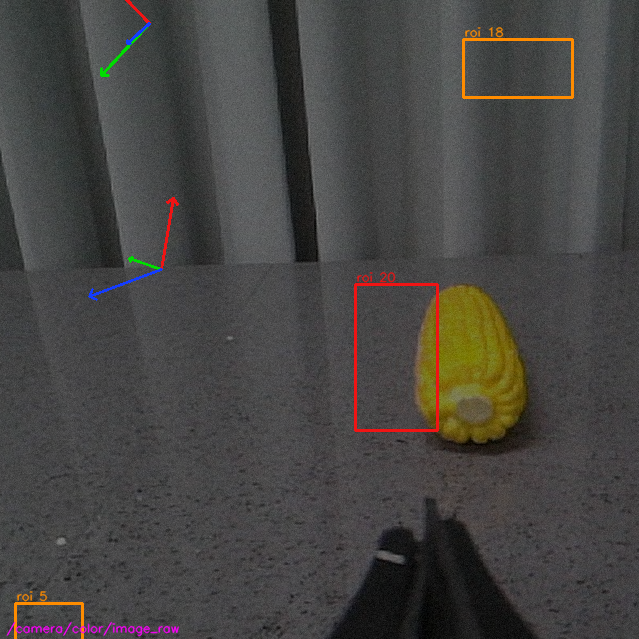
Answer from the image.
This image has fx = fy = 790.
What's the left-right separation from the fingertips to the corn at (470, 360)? It's 2.1 cm to the right.
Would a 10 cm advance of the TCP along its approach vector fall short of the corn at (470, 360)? Yes.
